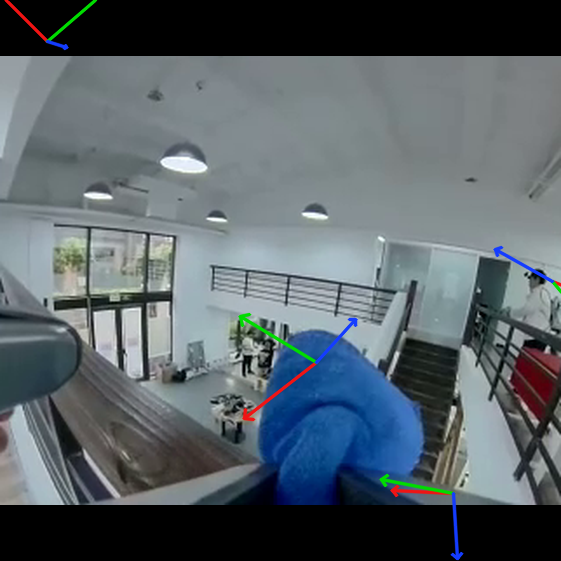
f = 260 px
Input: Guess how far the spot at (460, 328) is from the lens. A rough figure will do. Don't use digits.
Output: six hundred eleven centimetres
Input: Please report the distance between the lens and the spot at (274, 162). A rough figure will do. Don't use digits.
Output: five hundred seventy-four centimetres
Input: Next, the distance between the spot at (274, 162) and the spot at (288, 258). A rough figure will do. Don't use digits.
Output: two hundred seventy-three centimetres
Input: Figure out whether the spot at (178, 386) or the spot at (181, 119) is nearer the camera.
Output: the spot at (181, 119)
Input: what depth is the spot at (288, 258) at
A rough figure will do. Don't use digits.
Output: seven hundred sixty centimetres
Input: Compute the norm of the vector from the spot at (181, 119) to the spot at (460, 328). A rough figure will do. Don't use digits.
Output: seven hundred eighty-five centimetres
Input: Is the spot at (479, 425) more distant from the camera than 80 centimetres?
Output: yes
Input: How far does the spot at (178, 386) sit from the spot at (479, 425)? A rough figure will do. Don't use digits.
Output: seven hundred seventy-three centimetres
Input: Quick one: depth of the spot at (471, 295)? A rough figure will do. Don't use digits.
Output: six hundred ten centimetres
